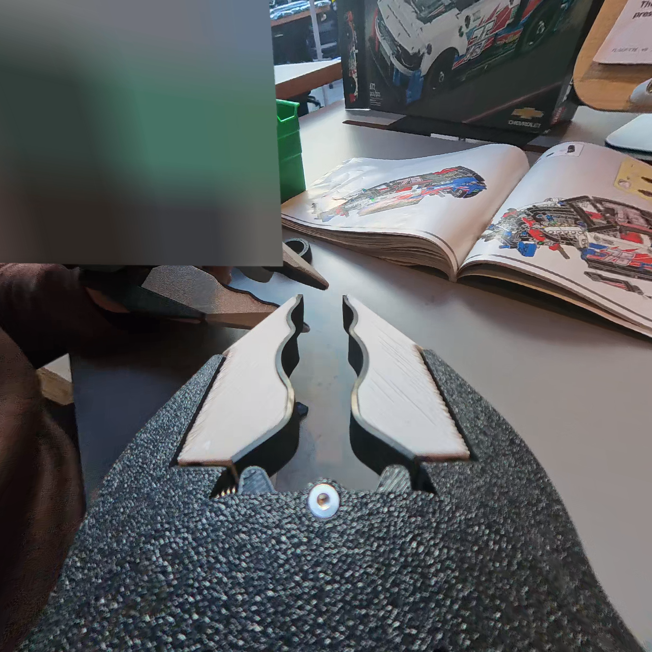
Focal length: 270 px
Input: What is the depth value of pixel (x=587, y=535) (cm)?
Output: 12.5 cm
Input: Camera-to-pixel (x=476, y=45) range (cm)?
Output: 39.6 cm
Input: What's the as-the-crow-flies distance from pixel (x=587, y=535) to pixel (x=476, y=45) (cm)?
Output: 57.8 cm
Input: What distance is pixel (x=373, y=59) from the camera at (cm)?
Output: 53.9 cm
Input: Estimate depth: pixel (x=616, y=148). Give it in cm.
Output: 32.9 cm
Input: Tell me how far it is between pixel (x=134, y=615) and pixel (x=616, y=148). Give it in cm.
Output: 54.0 cm
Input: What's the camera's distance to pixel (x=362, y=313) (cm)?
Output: 11.8 cm
